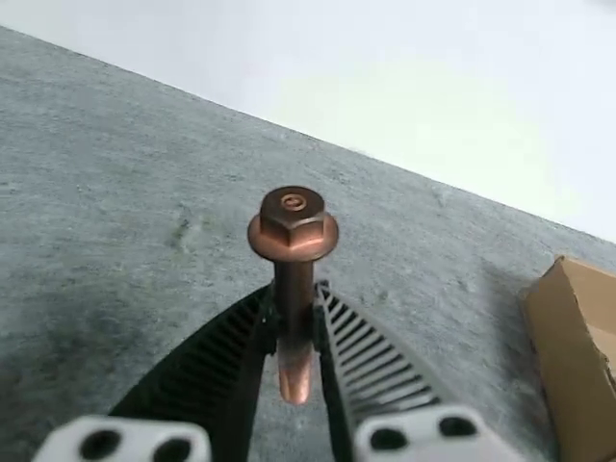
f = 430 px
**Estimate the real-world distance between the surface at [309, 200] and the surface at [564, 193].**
About 45.4 cm.

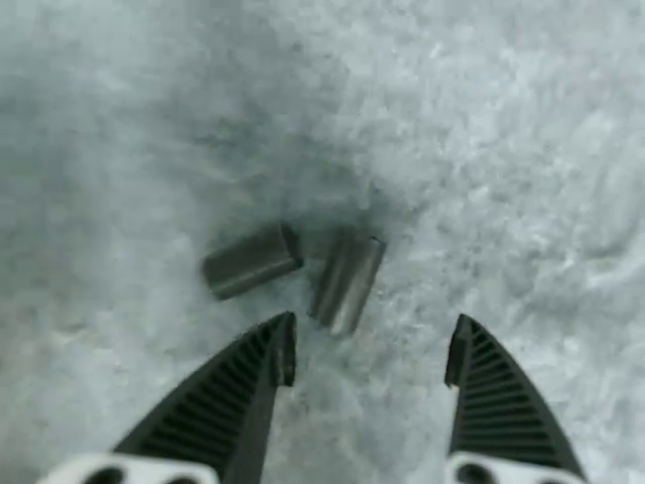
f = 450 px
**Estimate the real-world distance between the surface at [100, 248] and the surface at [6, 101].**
About 7.2 cm.

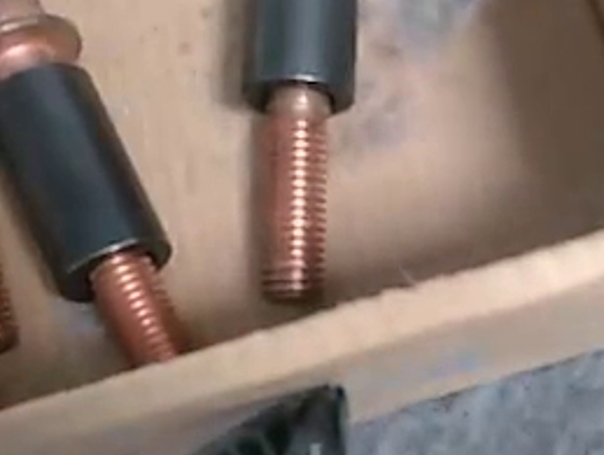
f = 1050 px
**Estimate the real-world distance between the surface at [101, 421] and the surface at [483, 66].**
About 8.6 cm.

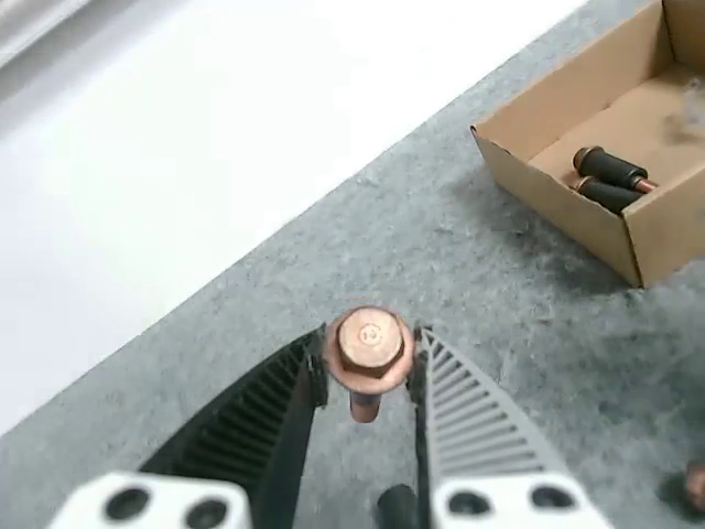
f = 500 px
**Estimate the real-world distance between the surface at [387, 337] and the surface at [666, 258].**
About 18.6 cm.

